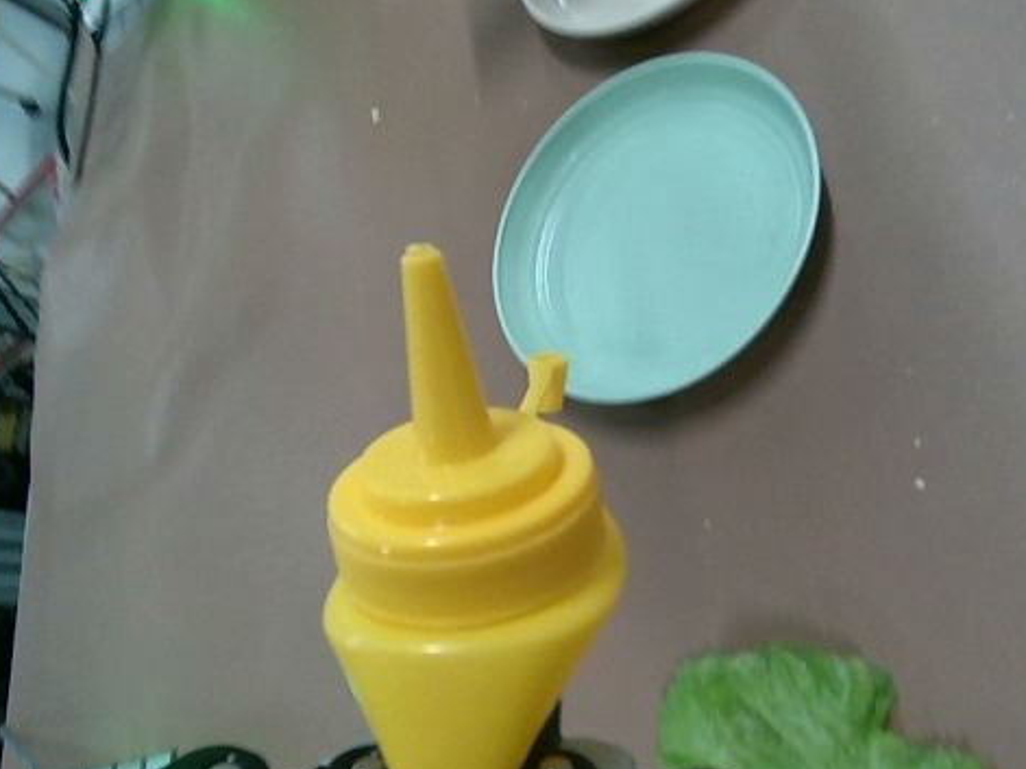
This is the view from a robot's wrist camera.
[request] With fake shallow focus locked on the nearest part of the scene, which of the yellow squeeze bottle near 478,543 or the lettuce leaf would look softer?
[reply] the lettuce leaf
[request] Moving sideways at a steady speed, the lettuce leaf would exit the picture quickest by heading which way, left or right?
[reply] right
[request] After applying np.flipud to the image, which would appear lower, the yellow squeeze bottle near 478,543 or the lettuce leaf?
[reply] the yellow squeeze bottle
[request] A mislabeled point sits on the yellow squeeze bottle near 478,543 although it was supposed to mark the lettuce leaf. Is the mistake an offset to the left or right?
[reply] left
